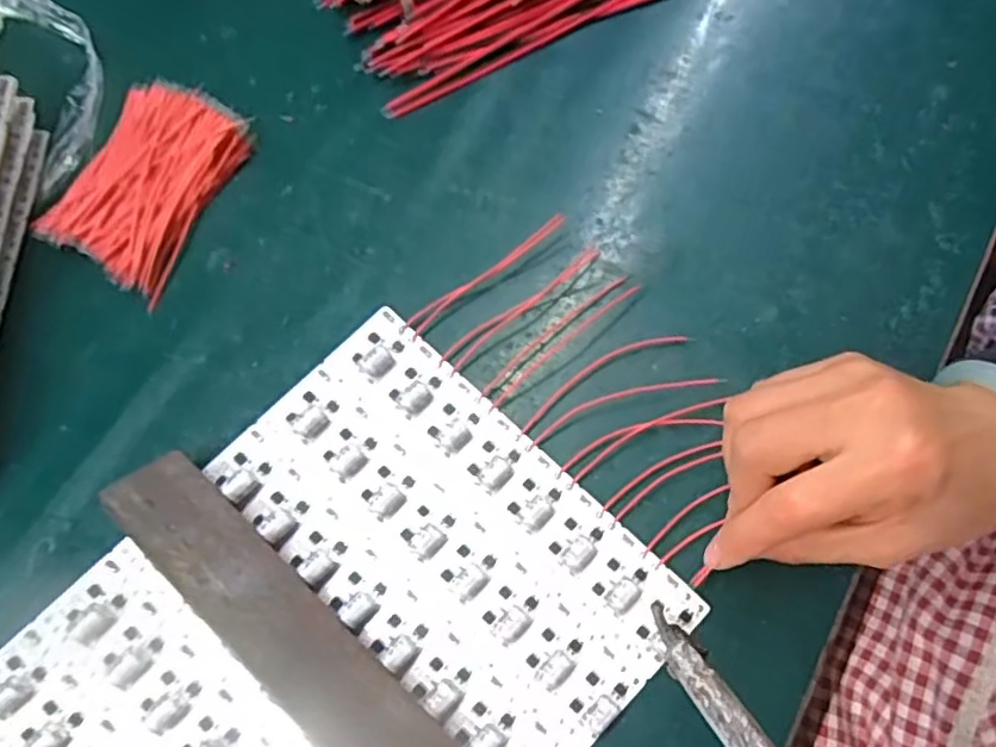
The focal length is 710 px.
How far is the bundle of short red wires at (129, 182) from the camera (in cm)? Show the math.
Edge pixels: (215, 101), (106, 274)
True span ≈ 10.1 cm
Span in the image = √((215 - 106)² + (274 - 101)²) = 204 px
Distance = focal length × true span / span in the image = 710 × 10.1 / 204 = 35.2 cm
